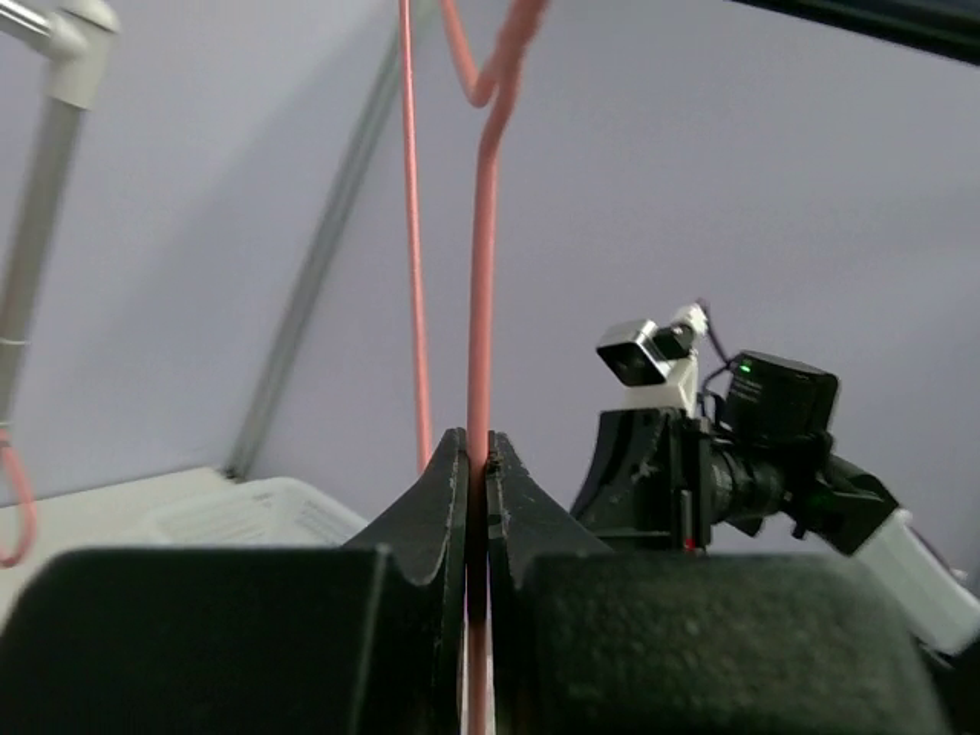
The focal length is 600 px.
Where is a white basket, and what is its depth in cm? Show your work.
Location: (284, 512)
Opposite edges: (152, 512), (352, 512)
Apparent size = 352 − 152 = 200 px
Actual size ≈ 25.8 cm
Distance from the camera = focal length × actual size ÷ apparent size = 600 × 25.8 ÷ 200 = 77.4 cm
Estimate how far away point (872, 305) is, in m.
0.74
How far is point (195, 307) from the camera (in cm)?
82.9
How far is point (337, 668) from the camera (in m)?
0.03
